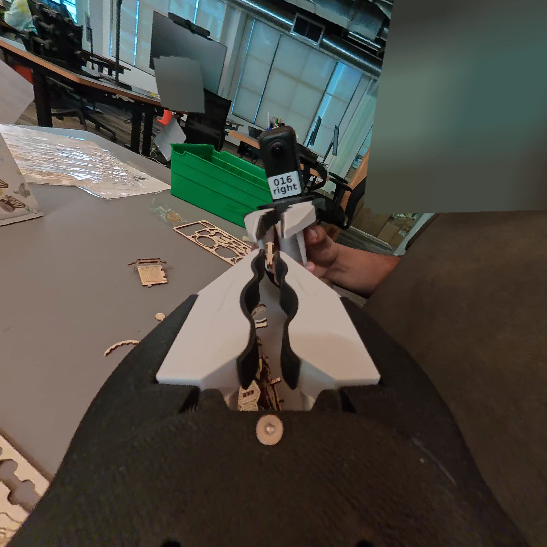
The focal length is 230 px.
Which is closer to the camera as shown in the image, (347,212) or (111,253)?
(111,253)

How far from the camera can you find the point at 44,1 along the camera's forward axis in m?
1.57

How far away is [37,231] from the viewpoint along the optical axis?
0.905 ft

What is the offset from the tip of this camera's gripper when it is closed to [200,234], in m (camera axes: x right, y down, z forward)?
(-0.134, -0.057, 0.267)

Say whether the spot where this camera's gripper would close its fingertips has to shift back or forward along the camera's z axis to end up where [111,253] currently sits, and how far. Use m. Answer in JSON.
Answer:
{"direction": "forward", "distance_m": 0.141}

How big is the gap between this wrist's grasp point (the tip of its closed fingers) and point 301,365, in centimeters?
9.4

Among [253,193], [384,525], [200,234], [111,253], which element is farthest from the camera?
[253,193]

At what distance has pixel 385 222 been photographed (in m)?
4.23

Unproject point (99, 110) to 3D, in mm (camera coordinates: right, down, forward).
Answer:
(-2936, -2739, 3867)

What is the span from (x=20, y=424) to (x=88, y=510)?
0.17 m

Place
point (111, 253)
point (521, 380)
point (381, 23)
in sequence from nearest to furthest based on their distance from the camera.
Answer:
point (521, 380) < point (111, 253) < point (381, 23)

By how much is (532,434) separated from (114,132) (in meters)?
4.09

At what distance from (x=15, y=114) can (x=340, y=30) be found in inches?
225.29

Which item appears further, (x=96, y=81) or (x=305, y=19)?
(x=305, y=19)

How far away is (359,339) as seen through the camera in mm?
76

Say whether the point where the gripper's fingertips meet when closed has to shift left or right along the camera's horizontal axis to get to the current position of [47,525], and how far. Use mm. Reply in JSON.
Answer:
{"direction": "left", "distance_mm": 40}

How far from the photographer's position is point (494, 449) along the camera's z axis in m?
0.14

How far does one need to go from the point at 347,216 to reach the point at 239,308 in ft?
7.71

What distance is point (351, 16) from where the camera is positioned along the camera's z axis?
12.283ft

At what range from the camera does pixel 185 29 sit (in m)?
4.62

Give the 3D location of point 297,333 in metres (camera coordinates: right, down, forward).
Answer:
(0.008, 0.020, 0.078)

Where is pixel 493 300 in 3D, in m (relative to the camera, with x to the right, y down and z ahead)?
(0.172, 0.021, 0.179)

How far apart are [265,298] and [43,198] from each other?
0.35 metres

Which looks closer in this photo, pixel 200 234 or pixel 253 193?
pixel 200 234

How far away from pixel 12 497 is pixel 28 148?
56.9 cm

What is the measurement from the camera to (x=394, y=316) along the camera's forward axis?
0.27m

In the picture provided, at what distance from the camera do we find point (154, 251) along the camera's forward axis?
329 mm
